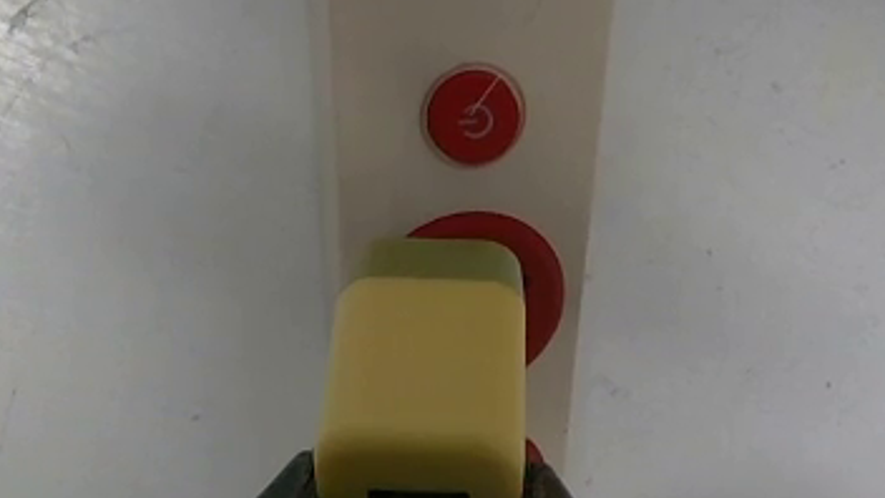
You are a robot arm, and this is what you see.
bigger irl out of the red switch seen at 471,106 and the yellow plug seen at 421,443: the yellow plug
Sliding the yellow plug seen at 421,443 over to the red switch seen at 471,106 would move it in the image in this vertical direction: up.
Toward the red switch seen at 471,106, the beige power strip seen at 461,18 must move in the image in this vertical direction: down.
